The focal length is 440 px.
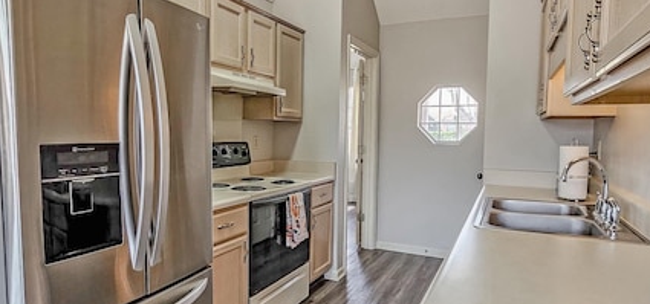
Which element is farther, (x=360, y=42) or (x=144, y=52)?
(x=360, y=42)

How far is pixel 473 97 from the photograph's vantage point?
13.5ft

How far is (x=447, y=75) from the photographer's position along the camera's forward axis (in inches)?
165

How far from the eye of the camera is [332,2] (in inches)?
134

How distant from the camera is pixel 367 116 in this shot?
14.4ft

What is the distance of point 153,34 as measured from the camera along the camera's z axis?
1380 mm

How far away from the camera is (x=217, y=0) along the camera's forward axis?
264 cm

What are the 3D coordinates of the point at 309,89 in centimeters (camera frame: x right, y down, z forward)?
(-13, -50, 350)

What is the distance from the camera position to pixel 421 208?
429cm

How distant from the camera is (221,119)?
303 centimetres

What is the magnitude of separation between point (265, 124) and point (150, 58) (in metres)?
2.20

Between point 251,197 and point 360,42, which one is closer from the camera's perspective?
point 251,197

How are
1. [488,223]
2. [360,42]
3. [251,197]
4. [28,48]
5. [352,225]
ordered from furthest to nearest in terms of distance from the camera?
[352,225]
[360,42]
[251,197]
[488,223]
[28,48]

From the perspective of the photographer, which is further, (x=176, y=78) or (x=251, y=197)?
(x=251, y=197)

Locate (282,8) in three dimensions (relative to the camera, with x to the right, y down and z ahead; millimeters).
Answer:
(-349, -1156, 3535)

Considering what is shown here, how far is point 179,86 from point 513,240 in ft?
4.21

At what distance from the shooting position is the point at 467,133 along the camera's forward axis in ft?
13.6

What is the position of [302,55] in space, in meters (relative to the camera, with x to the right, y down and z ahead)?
(-0.19, -0.76, 3.48)

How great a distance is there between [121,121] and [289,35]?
2.22 metres

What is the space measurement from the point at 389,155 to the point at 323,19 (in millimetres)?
1583

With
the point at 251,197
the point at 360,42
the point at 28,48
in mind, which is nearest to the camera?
the point at 28,48

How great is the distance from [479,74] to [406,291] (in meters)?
2.08

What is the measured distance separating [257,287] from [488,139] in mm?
1885
